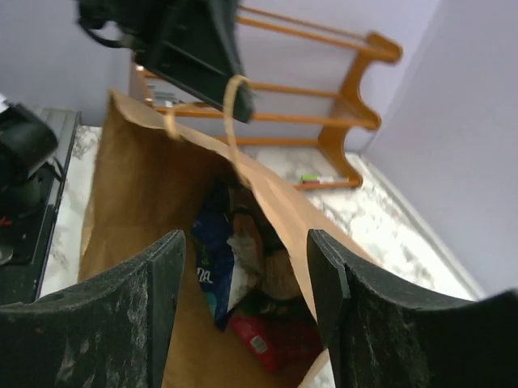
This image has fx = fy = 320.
### In this photo, is the bag @ (146, 203) on the right or the left side of the gripper?
left

### Hey, can you tell whether the gripper is left or right of the blue snack packet @ (212, 259) in this picture?
right

### Would the fingertips end up beyond the bag @ (146, 203) if the gripper moved forward exactly 31 cm?
Yes

